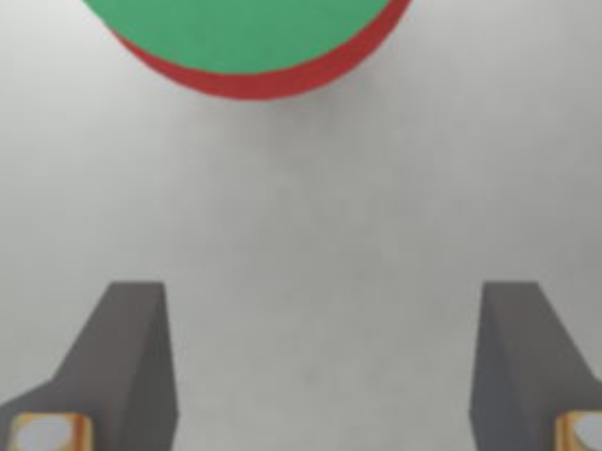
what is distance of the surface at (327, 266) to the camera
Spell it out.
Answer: Nine inches.
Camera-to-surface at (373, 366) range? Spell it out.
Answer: Nine inches.
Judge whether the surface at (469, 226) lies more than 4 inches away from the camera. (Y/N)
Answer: Y.
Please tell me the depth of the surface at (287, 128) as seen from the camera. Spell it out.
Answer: Eight inches.
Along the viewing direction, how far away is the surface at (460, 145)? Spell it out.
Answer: Eight inches.
